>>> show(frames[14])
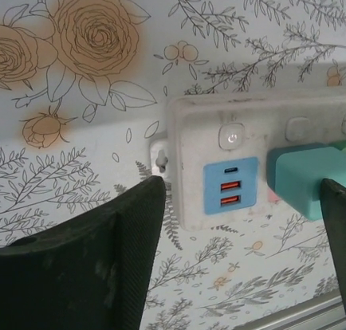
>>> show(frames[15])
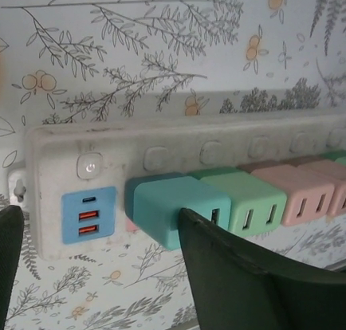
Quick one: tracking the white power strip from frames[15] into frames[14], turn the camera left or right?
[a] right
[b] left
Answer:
a
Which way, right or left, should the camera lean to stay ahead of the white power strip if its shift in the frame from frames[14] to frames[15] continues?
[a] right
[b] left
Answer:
b
